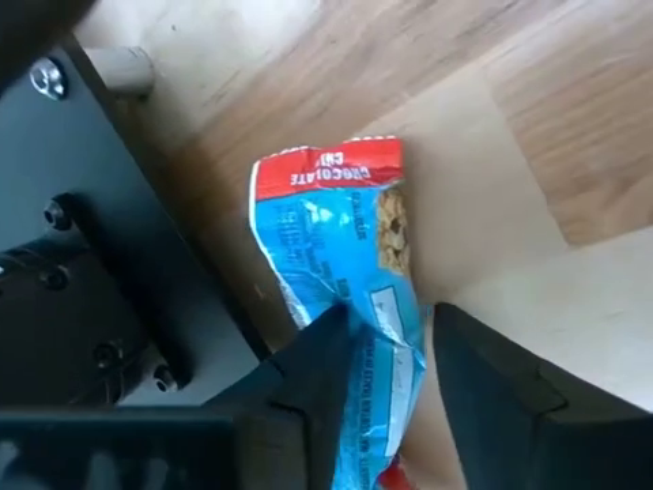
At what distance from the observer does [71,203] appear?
12.2cm

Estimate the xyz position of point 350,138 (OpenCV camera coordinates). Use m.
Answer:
(0.006, -0.025, 0.103)

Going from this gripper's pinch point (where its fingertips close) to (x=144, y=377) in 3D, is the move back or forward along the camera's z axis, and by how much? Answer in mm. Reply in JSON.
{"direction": "forward", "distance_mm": 22}

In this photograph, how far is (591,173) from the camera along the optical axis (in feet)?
0.269

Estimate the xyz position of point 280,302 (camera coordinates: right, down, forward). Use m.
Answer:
(-0.014, 0.018, 0.135)

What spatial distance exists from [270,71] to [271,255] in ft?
0.143

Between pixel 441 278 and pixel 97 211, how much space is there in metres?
0.093

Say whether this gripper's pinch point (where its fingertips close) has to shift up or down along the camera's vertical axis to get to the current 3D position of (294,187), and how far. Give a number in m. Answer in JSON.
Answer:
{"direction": "up", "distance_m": 0.032}

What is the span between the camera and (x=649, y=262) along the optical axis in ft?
0.276

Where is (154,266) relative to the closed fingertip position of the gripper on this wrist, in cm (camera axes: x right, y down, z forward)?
(-6.2, -1.5, 1.0)

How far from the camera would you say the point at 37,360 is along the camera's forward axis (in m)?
0.095

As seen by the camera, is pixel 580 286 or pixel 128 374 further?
pixel 128 374

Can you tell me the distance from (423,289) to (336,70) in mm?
56

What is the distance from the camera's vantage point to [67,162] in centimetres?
11.6

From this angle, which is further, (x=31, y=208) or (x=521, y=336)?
(x=31, y=208)

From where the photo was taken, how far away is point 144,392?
13.3cm

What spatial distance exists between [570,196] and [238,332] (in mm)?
85

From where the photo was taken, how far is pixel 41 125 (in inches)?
4.49

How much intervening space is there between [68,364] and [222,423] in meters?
0.080

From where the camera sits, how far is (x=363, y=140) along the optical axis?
9.5 cm

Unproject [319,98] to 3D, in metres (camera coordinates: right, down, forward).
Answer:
(-0.002, -0.034, 0.102)

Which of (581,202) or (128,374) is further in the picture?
(128,374)

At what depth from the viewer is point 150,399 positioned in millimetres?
134

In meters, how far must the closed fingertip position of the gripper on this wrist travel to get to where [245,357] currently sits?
0.041

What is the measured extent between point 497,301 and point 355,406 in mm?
42
